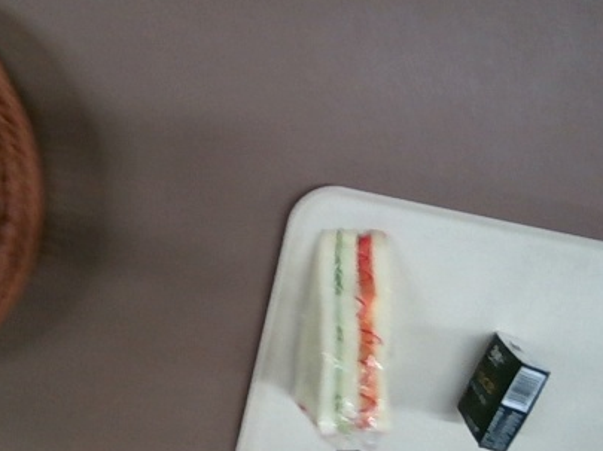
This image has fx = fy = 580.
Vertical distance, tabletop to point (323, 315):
4.4 cm
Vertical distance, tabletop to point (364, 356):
7.0 cm
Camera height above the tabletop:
42.5 cm
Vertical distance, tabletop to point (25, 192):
5.4 cm
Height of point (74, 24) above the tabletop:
0.0 cm
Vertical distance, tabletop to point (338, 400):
9.2 cm
